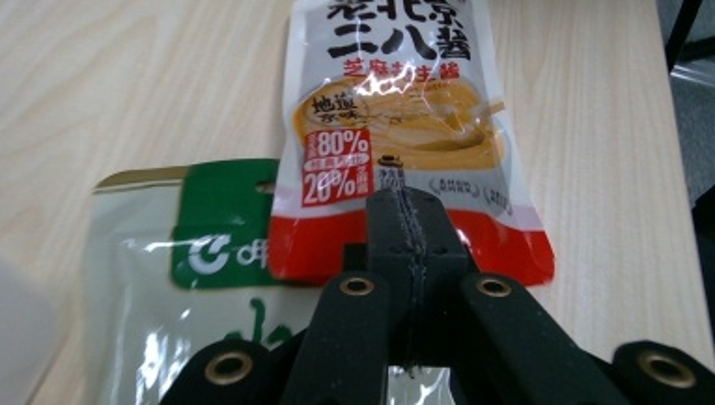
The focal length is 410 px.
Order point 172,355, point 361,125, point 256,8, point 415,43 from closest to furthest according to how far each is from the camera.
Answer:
point 172,355
point 361,125
point 415,43
point 256,8

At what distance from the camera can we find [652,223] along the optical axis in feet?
0.497

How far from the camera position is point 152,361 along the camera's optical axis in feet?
0.357

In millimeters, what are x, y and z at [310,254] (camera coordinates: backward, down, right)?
(-117, 15, -13)

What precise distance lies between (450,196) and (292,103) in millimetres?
69

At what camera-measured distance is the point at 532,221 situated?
0.447 feet

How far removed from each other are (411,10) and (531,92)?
0.063m

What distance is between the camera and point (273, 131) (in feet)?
0.511

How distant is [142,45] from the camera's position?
6.67 inches

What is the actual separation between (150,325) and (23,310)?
0.135 feet

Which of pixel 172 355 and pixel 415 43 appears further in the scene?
pixel 415 43

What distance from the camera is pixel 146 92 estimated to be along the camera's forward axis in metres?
0.159

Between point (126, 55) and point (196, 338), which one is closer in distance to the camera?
point (196, 338)

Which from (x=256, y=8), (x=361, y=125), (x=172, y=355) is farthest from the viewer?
(x=256, y=8)

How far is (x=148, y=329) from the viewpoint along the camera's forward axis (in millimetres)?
113

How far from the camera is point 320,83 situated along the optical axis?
152mm

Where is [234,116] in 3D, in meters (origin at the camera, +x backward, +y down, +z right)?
(-0.157, -0.034, -0.048)

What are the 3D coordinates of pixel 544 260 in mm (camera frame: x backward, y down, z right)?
(-128, 18, 59)

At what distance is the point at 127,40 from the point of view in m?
0.170

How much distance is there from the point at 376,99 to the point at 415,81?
0.060 feet

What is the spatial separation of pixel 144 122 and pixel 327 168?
3.04 inches

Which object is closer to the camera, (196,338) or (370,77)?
(196,338)

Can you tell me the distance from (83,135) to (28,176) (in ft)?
0.072
